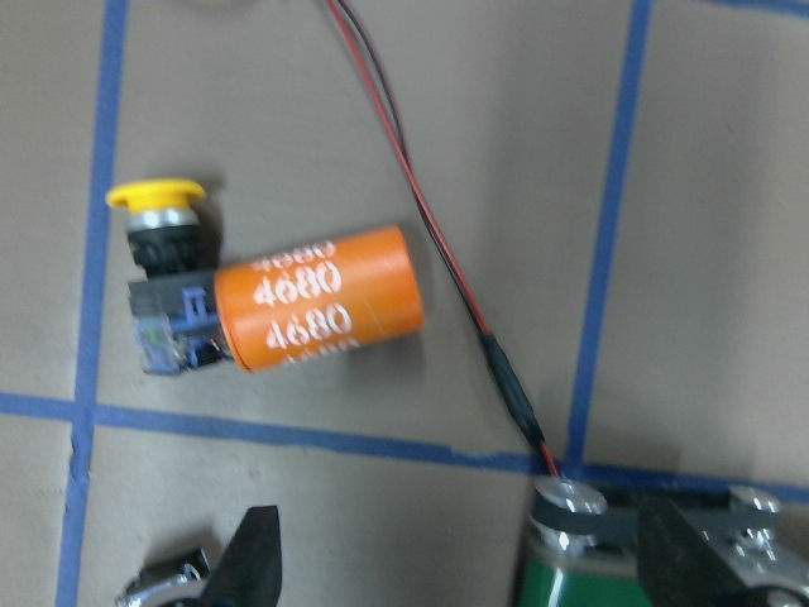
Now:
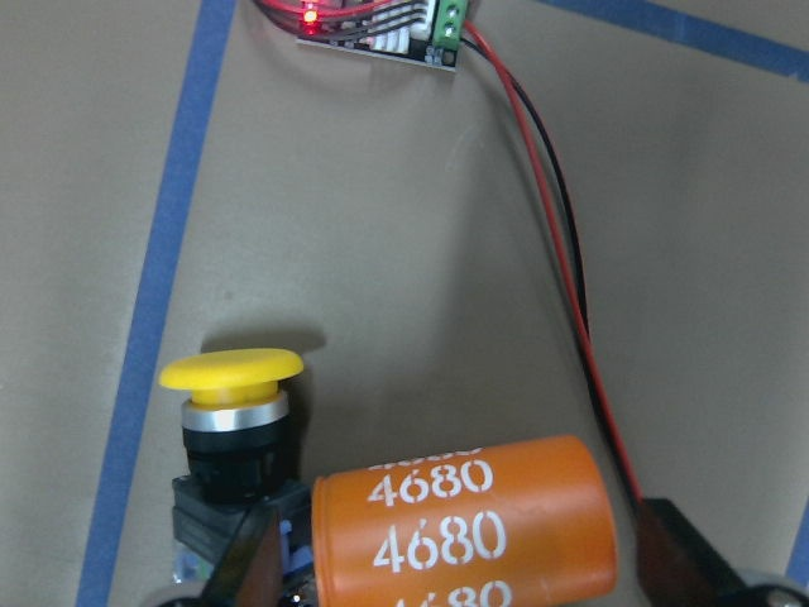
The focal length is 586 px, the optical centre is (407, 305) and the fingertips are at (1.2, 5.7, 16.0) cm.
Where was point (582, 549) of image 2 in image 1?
[397, 292]
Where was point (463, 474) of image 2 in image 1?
[316, 255]
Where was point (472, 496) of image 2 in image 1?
[322, 268]
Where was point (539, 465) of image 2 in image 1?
[369, 247]
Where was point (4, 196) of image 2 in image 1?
out of view
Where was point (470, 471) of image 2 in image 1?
[322, 252]
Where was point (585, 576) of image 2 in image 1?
[402, 309]
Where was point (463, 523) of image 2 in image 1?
[317, 283]
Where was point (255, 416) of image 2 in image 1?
[172, 219]
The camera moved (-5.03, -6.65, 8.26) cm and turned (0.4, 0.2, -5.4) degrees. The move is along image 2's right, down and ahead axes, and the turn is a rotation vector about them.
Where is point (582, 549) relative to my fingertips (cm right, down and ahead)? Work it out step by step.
Match in image 1: (397, 292)
Lens distortion: small
With the camera's turn undone = (397, 292) rotated by (-0.4, -0.2, 5.4) degrees = (396, 295)
Shift in y = 295 - 549 = -254 px
Pixels from centre = 295 - 305 = -10 px
Depth = (focal length * move down - pixels from centre * move ahead) / shift = (586 * (-6.65) - (-10) * 8.26) / (-254) = (-3896.9 - (-82.6)) / (-254) = -3814.3 / (-254) = 15.0 cm
Right of the camera = (x - centre x) * depth / focal length = (582 - 407) * 15.0 / 586 = 4.5 cm
Down from the camera = (y - centre y) * depth / focal length = (549 - 305) * 15.0 / 586 = 6.2 cm
From the fingertips = (right, down, depth) - fingertips = (4.5, 6.2, 15.0) - (1.2, 5.7, 16.0) = (3.3, 0.5, -1.0) cm
Would the fingertips close on that exact spot? maybe
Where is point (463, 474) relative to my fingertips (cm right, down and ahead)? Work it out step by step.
Match in image 1: (316, 255)
Lens distortion: small
With the camera's turn undone = (316, 255) rotated by (-0.4, -0.2, 5.4) degrees = (319, 251)
Shift in y = 251 - 474 = -223 px
Pixels from centre = 251 - 305 = -54 px
Depth = (focal length * move down - pixels from centre * move ahead) / shift = (586 * (-6.65) - (-54) * 8.26) / (-223) = (-3896.9 - (-446.04)) / (-223) = -3450.86 / (-223) = 15.5 cm
Right of the camera = (x - centre x) * depth / focal length = (463 - 407) * 15.5 / 586 = 1.5 cm
Down from the camera = (y - centre y) * depth / focal length = (474 - 305) * 15.5 / 586 = 4.5 cm
From the fingertips = (right, down, depth) - fingertips = (1.5, 4.5, 15.5) - (1.2, 5.7, 16.0) = (0.3, -1.2, -0.5) cm
Would the fingertips close on that exact spot? maybe
